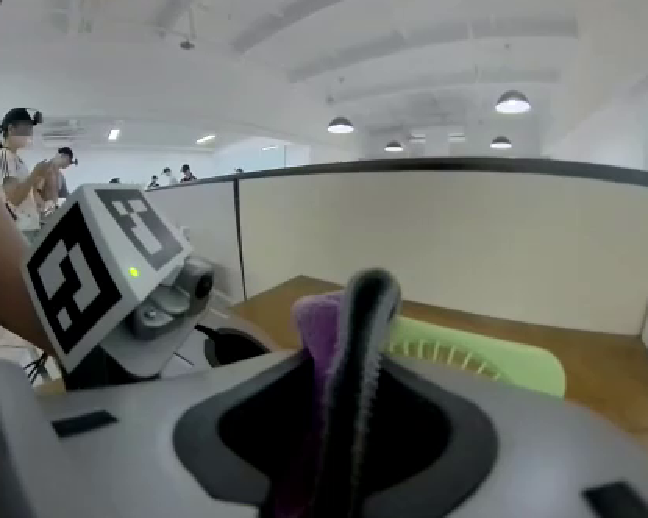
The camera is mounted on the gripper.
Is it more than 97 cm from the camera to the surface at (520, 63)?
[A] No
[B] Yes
B
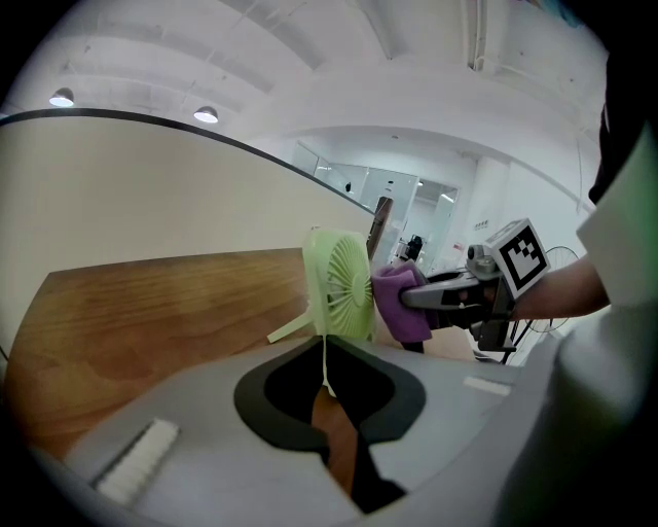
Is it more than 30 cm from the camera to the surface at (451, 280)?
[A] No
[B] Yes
A
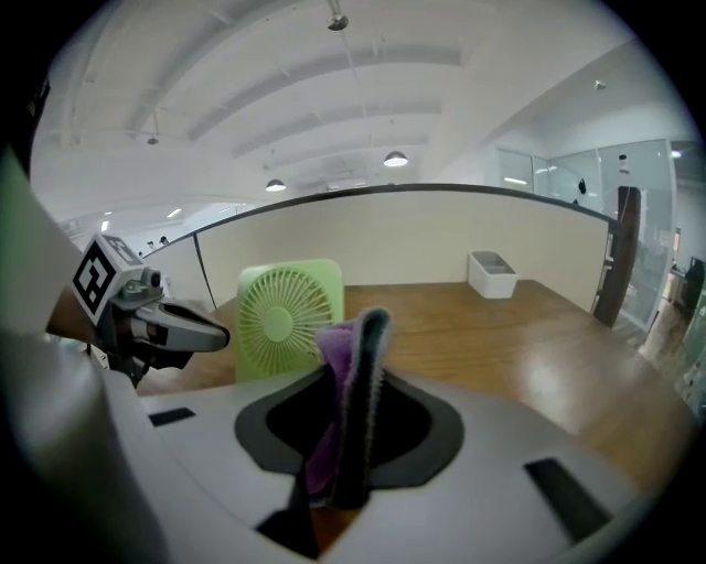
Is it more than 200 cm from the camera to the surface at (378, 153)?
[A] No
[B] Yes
B
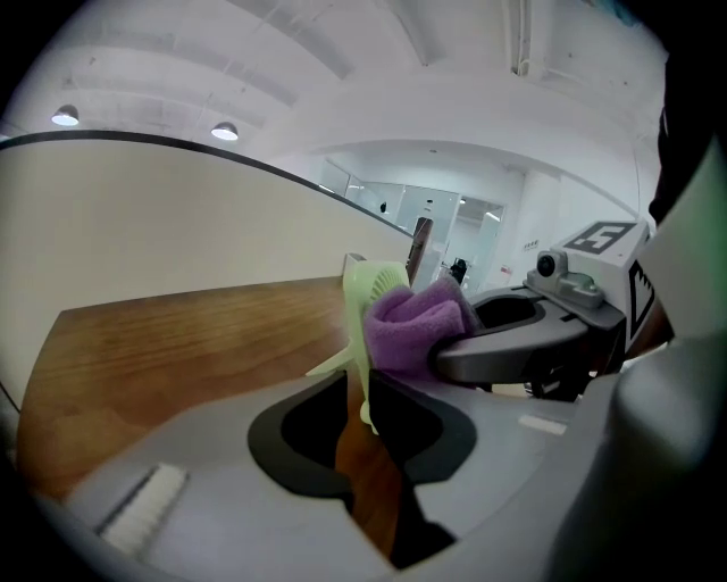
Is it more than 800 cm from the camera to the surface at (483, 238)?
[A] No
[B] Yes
A
